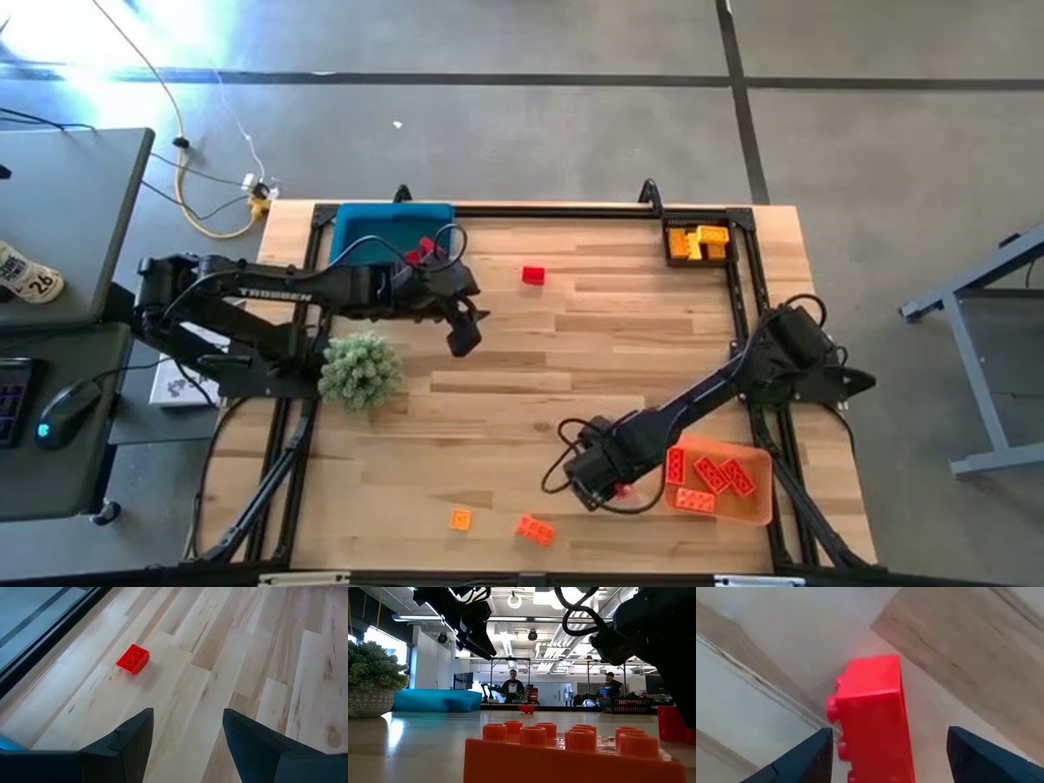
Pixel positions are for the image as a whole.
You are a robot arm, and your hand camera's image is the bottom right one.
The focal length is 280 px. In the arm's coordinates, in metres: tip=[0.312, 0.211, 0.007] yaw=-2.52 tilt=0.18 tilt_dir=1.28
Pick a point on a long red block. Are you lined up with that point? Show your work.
Long red block: at (877, 757)
Spot straight below the gripper: (893, 738)
Error right in the picture ≈ -0.004 m
Error up in the picture ≈ 0.005 m, after correcting for the viewing angle (in raw pixels, the point is below the landing spot)
Picture right, in the arm's axes = (cos(yaw), sin(yaw)) = (cos(-2.52), sin(-2.52)) = (-0.813, -0.582)
Picture up, in the arm's axes = (-sin(yaw), cos(yaw)) = (0.582, -0.813)
Move = error right × picture right + error up × picture up = -0.004 × (-0.813, -0.582) + 0.005 × (0.582, -0.813) = (0.006, -0.002) m
Target = tip + move = (0.312, 0.211) + (0.006, -0.002) = (0.318, 0.209) m
Distance to move = √(0.006² + (-0.002)²) = 0.006 m
Lined up (within 0.02 m)? 0.006 < 0.02, so yes
